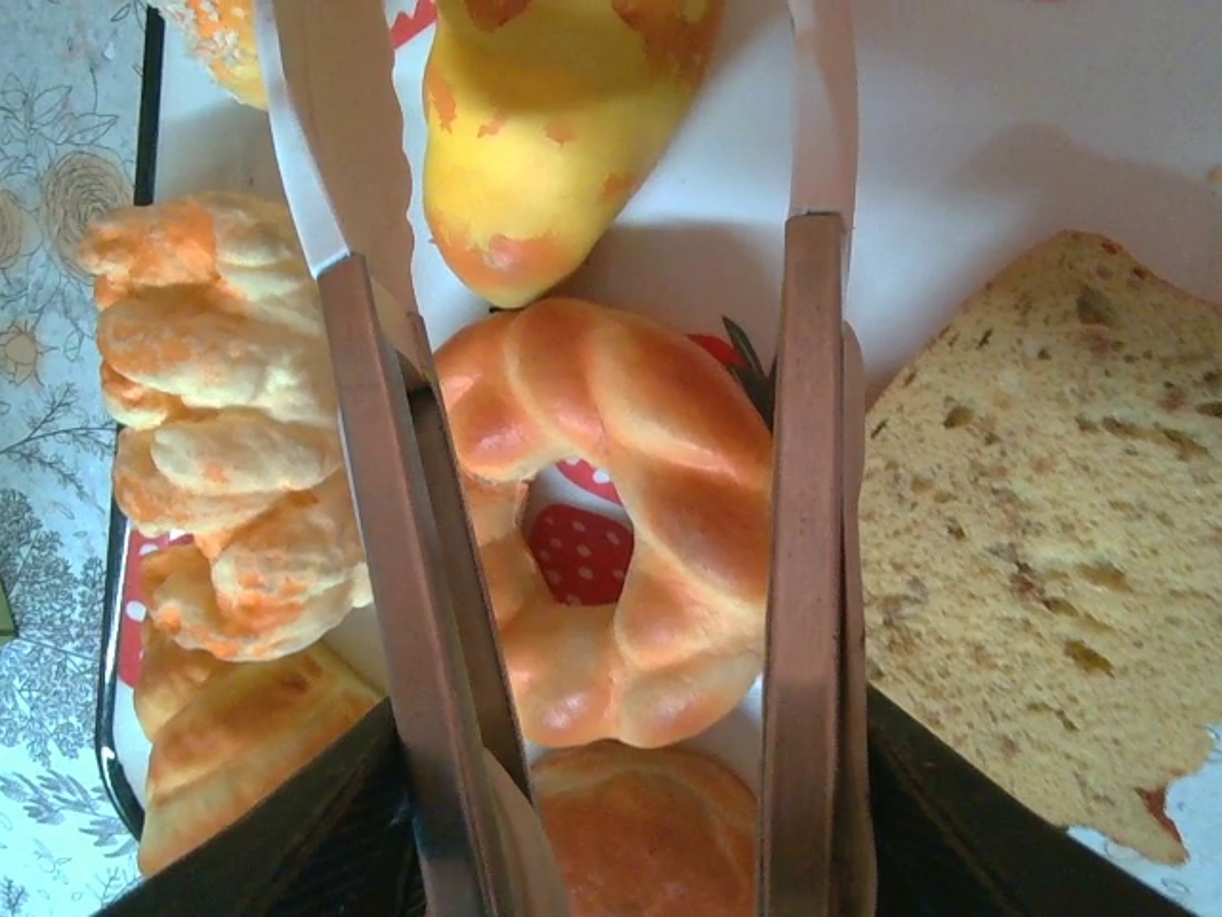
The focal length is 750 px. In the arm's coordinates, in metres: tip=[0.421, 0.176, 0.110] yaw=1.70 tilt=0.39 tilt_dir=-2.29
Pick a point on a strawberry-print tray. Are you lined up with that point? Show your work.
Strawberry-print tray: pixel (1024, 119)
Where the gripper would land: (695, 585)
Error right in the picture ≈ 0.061 m
Error up in the picture ≈ 0.090 m
Picture right, in the arm's axes = (cos(yaw), sin(yaw)) = (cos(1.70), sin(1.70)) = (-0.129, 0.992)
Picture up, in the arm's axes = (-sin(yaw), cos(yaw)) = (-0.992, -0.129)
Move = error right * picture right + error up * picture up = 0.061 * (-0.129, 0.992) + 0.090 * (-0.992, -0.129) = (-0.097, 0.049) m
New position = tip + move = (0.421, 0.176) + (-0.097, 0.049) = (0.324, 0.225) m
Distance to move = sqrt((-0.097)^2 + 0.049^2) = 0.109 m
Lined up (within 0.02 m)? 0.109 >= 0.02, so no
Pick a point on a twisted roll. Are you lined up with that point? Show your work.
Twisted roll: pixel (558, 381)
Where the gripper would land: (695, 585)
Error right in the picture ≈ -0.030 m
Error up in the picture ≈ 0.038 m
Picture right, in the arm's axes = (cos(yaw), sin(yaw)) = (cos(1.70), sin(1.70)) = (-0.129, 0.992)
Picture up, in the arm's axes = (-sin(yaw), cos(yaw)) = (-0.992, -0.129)
Move = error right * picture right + error up * picture up = -0.030 * (-0.129, 0.992) + 0.038 * (-0.992, -0.129) = (-0.034, -0.035) m
New position = tip + move = (0.421, 0.176) + (-0.034, -0.035) = (0.387, 0.141) m
Distance to move = sqrt((-0.034)^2 + (-0.035)^2) = 0.049 m
Lined up (within 0.02 m)? 0.049 >= 0.02, so no
